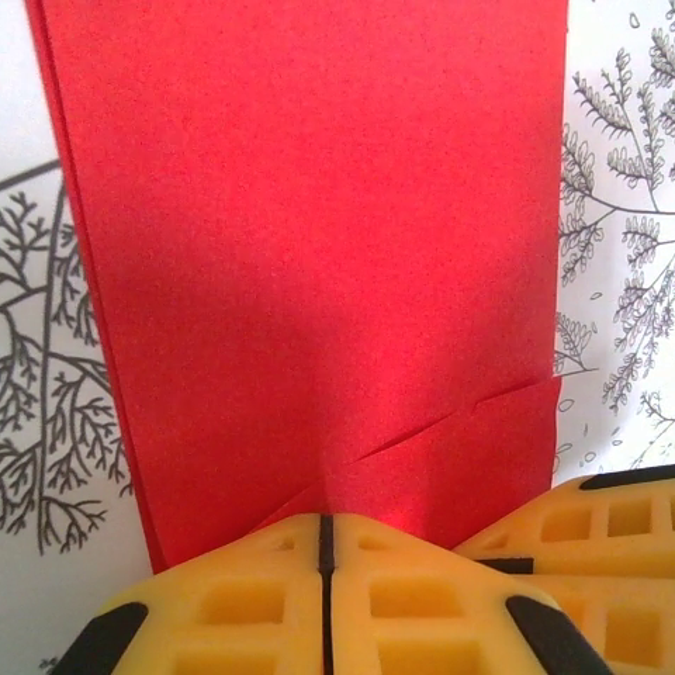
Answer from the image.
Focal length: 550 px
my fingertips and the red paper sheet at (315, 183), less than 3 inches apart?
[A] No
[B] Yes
B
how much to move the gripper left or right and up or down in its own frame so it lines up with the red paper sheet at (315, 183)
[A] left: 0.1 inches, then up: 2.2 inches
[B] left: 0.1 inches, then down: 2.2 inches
A
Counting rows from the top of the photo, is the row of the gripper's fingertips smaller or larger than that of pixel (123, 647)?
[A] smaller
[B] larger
A
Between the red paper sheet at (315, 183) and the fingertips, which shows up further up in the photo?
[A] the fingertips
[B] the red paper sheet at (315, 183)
B
